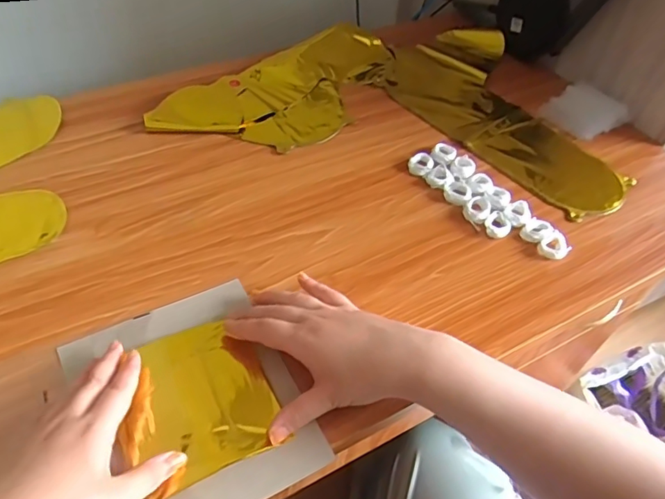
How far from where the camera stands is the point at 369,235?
1.771 ft

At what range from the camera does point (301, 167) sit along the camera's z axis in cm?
60.0

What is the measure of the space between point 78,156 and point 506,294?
49.4cm

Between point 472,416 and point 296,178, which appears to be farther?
point 296,178

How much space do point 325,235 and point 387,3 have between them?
72.0 centimetres

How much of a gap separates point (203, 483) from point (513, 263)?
1.148ft

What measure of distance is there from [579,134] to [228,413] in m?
0.56

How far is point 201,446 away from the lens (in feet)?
1.28

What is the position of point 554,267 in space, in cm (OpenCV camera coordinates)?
(22.5, 1.8, 52.6)

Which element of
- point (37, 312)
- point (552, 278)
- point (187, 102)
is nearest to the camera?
point (37, 312)

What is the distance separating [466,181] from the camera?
0.60m

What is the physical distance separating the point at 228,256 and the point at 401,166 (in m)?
0.23

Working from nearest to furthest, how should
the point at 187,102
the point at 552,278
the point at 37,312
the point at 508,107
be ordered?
the point at 37,312 → the point at 552,278 → the point at 187,102 → the point at 508,107

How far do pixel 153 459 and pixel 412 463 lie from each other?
33.1 centimetres

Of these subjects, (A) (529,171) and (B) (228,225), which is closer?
(B) (228,225)

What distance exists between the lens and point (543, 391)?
14.95 inches

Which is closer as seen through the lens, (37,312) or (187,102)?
(37,312)

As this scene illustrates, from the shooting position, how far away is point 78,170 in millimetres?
580

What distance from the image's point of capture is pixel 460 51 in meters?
0.84

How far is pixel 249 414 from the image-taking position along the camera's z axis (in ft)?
1.34

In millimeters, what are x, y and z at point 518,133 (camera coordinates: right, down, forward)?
(242, -151, 674)

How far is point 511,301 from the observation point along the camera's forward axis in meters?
0.51

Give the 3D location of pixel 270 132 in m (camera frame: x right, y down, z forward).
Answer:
(-0.077, -0.145, 0.641)
